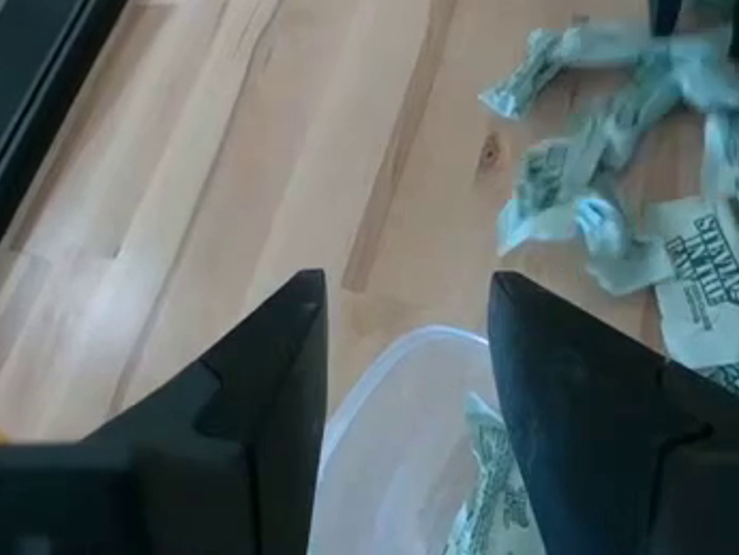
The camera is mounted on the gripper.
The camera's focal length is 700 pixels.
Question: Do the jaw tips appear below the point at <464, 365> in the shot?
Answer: no

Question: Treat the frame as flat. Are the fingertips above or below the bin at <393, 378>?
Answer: above

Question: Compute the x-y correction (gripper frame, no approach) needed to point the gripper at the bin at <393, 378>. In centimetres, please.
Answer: 0.6 centimetres right and 10.1 centimetres down

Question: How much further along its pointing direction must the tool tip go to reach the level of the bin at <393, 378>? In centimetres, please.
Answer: about 12.0 centimetres

